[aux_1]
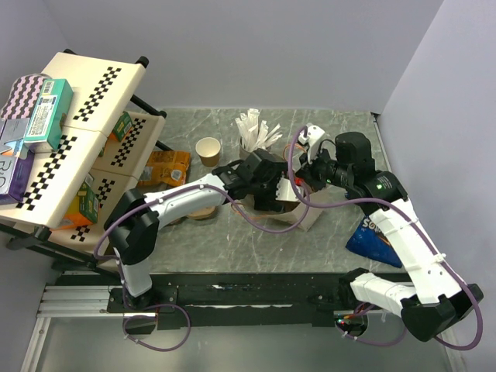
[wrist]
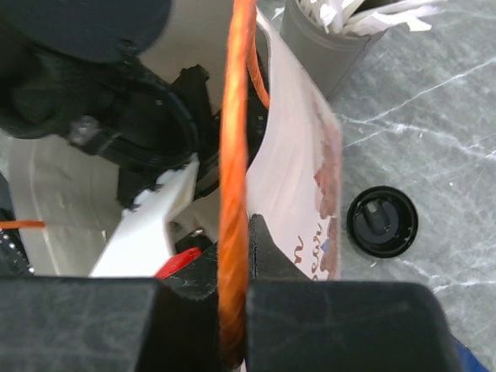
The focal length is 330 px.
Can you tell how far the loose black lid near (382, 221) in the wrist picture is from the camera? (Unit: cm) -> 41.8
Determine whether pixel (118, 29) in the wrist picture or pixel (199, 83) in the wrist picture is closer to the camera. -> pixel (118, 29) in the wrist picture
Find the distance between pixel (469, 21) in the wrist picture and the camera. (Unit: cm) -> 46.4
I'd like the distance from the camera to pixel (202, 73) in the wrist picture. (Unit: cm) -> 21.1
